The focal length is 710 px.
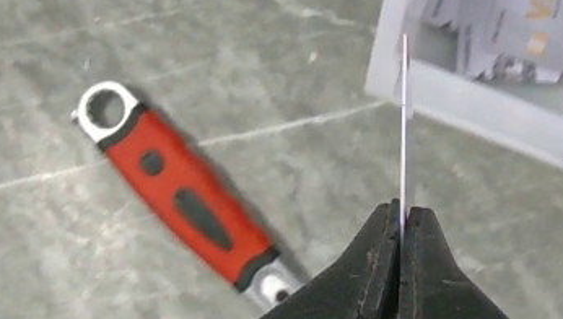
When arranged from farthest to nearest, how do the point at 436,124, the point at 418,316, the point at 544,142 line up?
the point at 436,124
the point at 544,142
the point at 418,316

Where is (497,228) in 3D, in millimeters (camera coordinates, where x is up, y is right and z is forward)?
(-36, 112, 356)

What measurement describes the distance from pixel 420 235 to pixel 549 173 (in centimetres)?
26.0

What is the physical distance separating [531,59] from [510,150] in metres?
0.049

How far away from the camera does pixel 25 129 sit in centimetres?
41.5

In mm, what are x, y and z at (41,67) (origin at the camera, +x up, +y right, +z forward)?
(51, -127, 417)

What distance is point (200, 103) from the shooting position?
39.6cm

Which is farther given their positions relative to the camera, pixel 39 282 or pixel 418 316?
pixel 39 282

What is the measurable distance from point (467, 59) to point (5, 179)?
0.835 ft

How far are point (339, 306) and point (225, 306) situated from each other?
0.300 metres

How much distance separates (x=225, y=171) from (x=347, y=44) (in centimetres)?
9.4

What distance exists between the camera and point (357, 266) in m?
0.107

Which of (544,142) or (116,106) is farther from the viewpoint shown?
(116,106)

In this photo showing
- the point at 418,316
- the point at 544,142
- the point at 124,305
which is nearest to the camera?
the point at 418,316

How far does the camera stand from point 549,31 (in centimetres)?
34.7

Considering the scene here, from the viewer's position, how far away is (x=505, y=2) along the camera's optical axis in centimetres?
35.3

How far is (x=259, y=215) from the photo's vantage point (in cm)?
38.4

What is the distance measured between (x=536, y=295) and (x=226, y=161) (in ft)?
0.581

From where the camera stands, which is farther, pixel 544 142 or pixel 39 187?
pixel 39 187

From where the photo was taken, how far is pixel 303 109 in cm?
38.4

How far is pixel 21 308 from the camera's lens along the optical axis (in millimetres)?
406

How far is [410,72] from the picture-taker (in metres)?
0.330

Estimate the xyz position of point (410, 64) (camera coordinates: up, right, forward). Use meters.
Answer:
(0.045, 0.062, 0.329)
